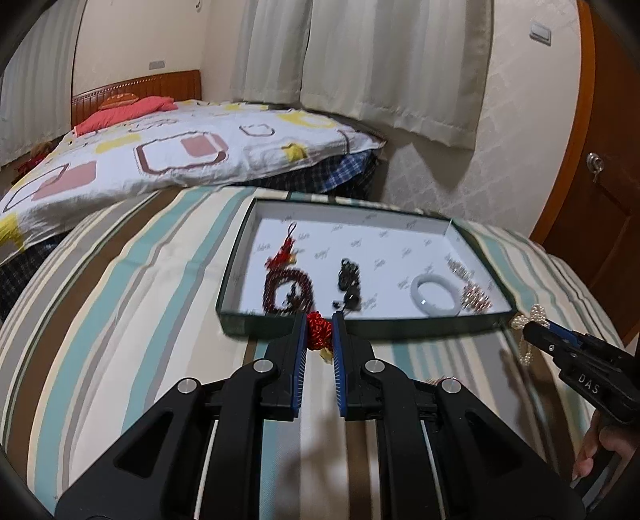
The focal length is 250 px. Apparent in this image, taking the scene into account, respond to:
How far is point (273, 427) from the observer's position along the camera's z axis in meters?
0.147

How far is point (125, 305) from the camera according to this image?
0.200m

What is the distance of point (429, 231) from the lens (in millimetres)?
397

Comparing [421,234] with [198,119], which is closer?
[421,234]

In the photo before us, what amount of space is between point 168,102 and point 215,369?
219.1 cm

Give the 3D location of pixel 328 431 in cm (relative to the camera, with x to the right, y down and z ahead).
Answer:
(0.6, 12.8, 15.0)

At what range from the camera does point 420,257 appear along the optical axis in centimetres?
34.2

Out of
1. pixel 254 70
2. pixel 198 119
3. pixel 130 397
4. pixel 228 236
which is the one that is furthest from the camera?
pixel 254 70

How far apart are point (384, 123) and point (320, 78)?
0.416 metres

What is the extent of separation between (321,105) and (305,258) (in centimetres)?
101.3

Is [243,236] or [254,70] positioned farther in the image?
[254,70]

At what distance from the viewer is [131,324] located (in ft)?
0.612

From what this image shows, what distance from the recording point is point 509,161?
2.105ft

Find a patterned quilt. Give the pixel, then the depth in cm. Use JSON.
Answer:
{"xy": [160, 156], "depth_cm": 50.2}

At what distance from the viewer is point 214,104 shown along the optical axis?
1.519m

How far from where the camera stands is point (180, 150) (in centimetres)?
54.2

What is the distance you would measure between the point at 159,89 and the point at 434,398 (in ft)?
9.083

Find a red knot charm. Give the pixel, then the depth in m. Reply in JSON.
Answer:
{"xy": [319, 334], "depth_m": 0.120}

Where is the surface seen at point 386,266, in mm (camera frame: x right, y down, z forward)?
(86, 11, 313)

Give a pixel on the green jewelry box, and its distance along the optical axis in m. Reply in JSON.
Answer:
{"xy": [360, 324], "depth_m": 0.200}

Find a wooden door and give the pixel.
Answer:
(600, 180)

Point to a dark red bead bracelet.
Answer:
(288, 292)
